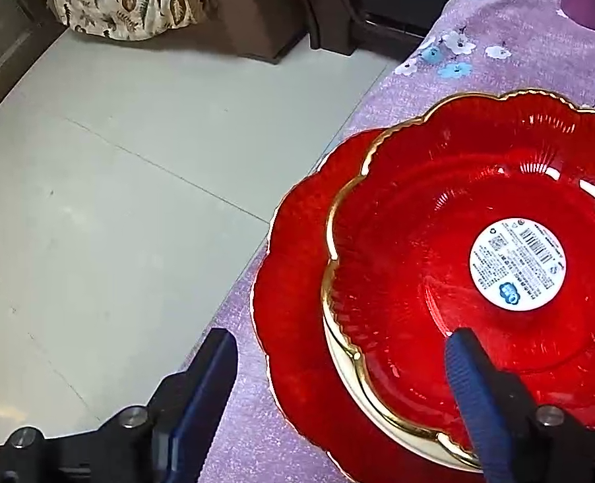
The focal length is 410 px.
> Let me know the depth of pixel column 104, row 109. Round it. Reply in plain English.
The distance between the lens and pixel column 104, row 109 is 1.6 metres.
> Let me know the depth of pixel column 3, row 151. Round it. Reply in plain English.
The distance between the lens and pixel column 3, row 151 is 1.8 metres.
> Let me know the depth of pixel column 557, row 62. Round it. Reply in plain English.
The distance between the lens and pixel column 557, row 62 is 0.3 metres.
